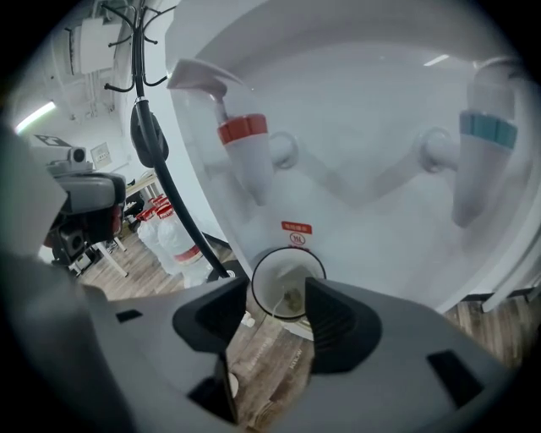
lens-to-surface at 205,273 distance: 0.726 m
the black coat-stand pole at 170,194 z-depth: 0.414 m
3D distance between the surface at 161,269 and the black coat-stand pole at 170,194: 0.964 m
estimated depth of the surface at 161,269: 0.888 m
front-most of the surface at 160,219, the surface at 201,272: The surface at 160,219
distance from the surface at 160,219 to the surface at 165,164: 0.400 m
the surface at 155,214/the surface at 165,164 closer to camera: The surface at 165,164
